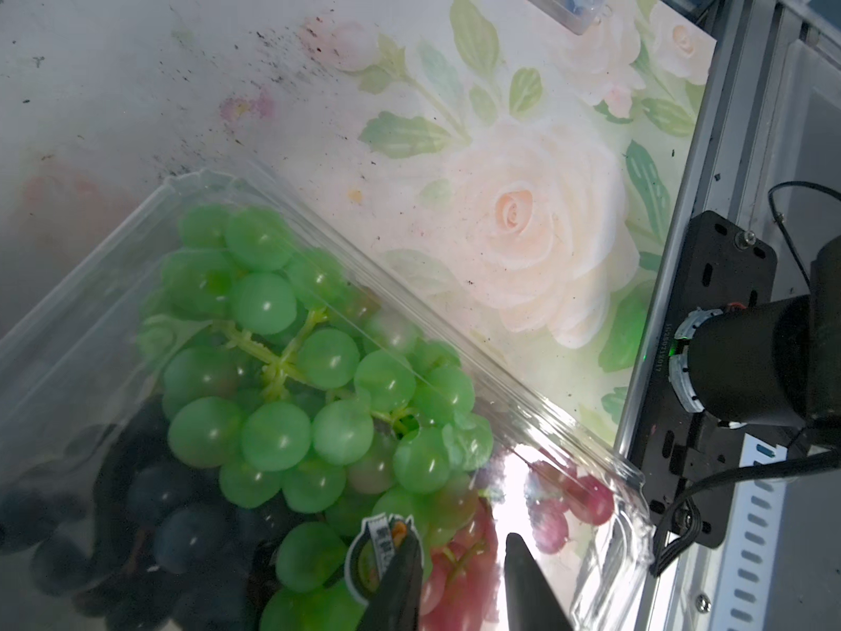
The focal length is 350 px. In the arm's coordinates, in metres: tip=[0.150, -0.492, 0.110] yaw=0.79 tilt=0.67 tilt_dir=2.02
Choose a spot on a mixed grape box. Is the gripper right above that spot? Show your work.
Mixed grape box: at (229, 410)
Going straight down, the gripper lands at: (448, 518)
Gap right in the image ≈ -0.063 m
Gap up in the image ≈ 0.031 m
Image right, in the arm's axes = (cos(yaw), sin(yaw)) = (cos(0.79), sin(0.79)) = (0.704, 0.710)
Image up, in the arm's axes = (-sin(yaw), cos(yaw)) = (-0.710, 0.704)
Move = gap right × image right + gap up × image up = -0.063 × (0.704, 0.710) + 0.031 × (-0.710, 0.704) = (-0.066, -0.023) m
New position = tip + move = (0.150, -0.492) + (-0.066, -0.023) = (0.084, -0.515) m
Length of the move = √((-0.066)² + (-0.023)²) = 0.070 m
Lined up (within 0.02 m)? 0.070 ≥ 0.02, so no
